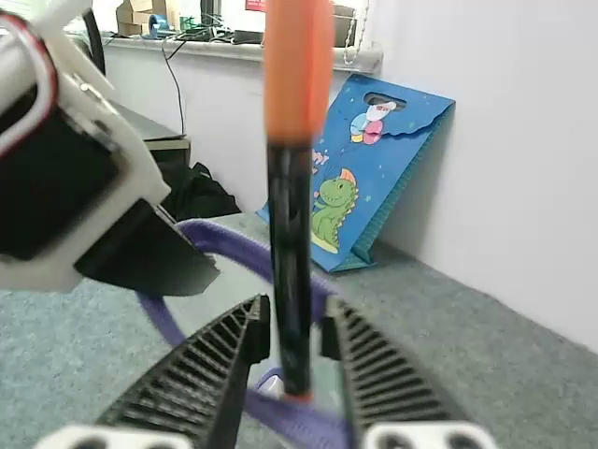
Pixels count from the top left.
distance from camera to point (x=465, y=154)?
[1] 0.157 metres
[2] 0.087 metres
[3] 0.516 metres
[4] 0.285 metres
[3] 0.516 metres
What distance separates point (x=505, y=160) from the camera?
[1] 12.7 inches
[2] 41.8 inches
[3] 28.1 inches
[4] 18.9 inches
[4] 18.9 inches
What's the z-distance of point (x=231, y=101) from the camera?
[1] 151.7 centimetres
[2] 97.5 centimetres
[2] 97.5 centimetres
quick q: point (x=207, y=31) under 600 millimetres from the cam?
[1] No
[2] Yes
[1] No
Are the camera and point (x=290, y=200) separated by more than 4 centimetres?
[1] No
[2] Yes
[2] Yes
